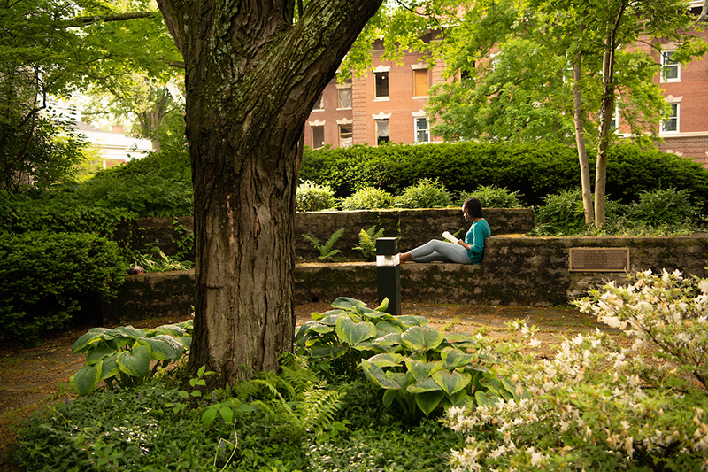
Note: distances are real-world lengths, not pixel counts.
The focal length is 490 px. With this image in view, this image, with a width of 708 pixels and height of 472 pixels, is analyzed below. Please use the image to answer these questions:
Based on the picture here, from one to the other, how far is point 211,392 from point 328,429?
719 millimetres

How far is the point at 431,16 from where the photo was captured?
8914mm

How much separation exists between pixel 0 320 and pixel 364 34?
288 inches

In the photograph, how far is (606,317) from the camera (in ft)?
6.33

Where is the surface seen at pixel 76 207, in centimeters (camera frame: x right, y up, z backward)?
(-384, 39, -677)

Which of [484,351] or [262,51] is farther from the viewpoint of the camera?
[262,51]

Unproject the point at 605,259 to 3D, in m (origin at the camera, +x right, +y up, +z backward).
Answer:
(3.33, -0.30, -6.48)

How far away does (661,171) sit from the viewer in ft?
32.4

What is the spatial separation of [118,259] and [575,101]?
24.0 feet

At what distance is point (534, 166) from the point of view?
10328 millimetres

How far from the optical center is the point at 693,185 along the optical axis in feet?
31.7

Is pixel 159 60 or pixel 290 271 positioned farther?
pixel 159 60

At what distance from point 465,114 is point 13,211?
17430 mm

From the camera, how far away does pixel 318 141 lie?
35.0 m

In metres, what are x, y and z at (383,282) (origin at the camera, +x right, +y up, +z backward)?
(0.34, -0.52, -5.57)

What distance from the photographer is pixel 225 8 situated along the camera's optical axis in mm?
3076

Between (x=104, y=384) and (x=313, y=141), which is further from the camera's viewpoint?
(x=313, y=141)

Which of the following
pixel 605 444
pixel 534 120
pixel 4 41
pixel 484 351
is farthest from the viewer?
pixel 534 120

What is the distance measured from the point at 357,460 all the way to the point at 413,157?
30.6ft

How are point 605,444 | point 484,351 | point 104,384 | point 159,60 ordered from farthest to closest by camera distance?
1. point 159,60
2. point 104,384
3. point 484,351
4. point 605,444

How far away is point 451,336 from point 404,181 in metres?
8.10

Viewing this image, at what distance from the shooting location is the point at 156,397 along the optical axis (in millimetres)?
2975

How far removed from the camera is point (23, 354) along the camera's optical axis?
530cm
